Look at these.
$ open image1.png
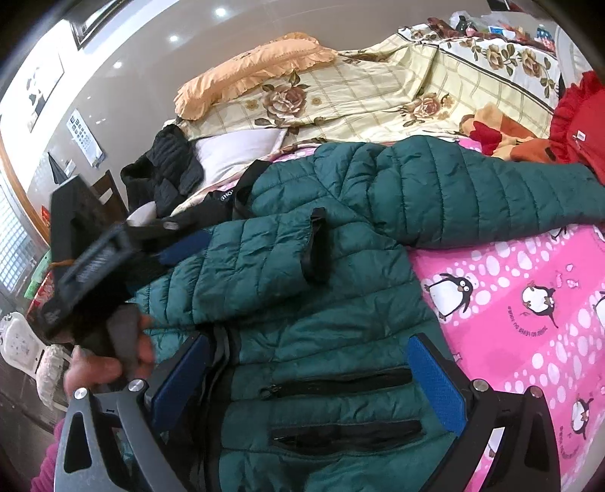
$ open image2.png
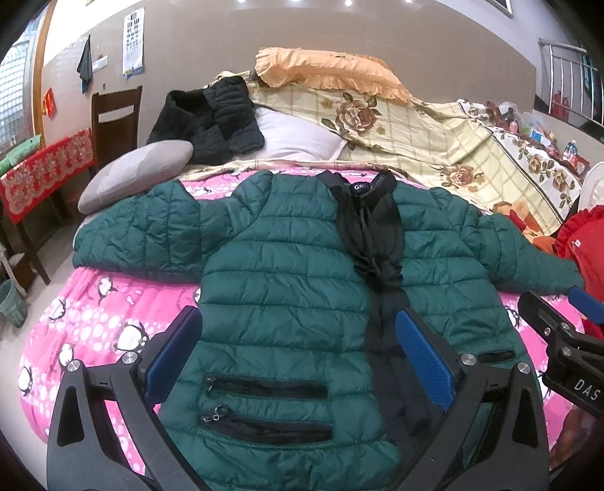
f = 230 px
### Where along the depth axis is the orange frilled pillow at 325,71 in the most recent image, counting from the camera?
about 750 millimetres

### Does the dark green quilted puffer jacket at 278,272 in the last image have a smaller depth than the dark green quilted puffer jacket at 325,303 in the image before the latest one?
no

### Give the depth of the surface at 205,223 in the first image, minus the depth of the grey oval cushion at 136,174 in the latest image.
-376 millimetres

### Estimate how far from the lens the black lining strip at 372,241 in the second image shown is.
about 323 millimetres

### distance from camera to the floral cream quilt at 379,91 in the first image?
about 705 millimetres

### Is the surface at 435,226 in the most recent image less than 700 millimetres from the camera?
yes

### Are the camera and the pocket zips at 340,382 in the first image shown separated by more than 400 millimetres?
no

